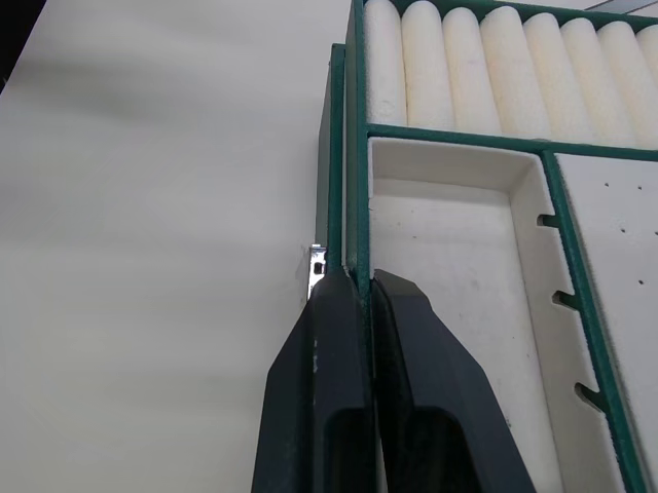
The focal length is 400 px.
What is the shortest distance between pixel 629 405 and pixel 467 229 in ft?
0.20

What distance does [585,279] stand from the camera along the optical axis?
103mm

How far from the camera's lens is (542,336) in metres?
0.11

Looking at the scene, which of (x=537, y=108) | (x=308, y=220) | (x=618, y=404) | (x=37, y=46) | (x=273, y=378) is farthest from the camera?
(x=37, y=46)

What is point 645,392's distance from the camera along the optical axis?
0.09 m

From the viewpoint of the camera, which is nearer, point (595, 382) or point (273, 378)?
point (273, 378)

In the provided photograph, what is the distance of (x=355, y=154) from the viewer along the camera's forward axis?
11.3 cm

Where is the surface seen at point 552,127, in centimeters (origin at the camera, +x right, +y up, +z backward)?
(7.6, 4.0, -13.3)

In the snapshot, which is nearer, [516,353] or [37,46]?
[516,353]

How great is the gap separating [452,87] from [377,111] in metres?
0.03

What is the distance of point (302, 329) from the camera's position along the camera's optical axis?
0.242 feet

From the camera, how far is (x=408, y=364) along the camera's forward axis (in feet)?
0.21

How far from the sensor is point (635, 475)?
8.2cm

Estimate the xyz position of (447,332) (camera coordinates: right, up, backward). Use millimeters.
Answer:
(21, -15, -71)

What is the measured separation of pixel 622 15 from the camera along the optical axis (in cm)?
15.1

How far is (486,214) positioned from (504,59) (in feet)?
0.19

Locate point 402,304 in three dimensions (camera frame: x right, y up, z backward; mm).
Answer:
(14, -11, -75)

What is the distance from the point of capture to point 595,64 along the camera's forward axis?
14.4 cm

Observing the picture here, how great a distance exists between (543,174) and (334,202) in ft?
0.21

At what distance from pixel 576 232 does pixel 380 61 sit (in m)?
0.08

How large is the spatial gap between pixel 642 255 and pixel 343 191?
0.280 ft

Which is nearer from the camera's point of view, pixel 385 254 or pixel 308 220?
pixel 385 254

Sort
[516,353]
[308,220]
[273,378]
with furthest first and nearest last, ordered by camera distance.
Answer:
[308,220]
[516,353]
[273,378]
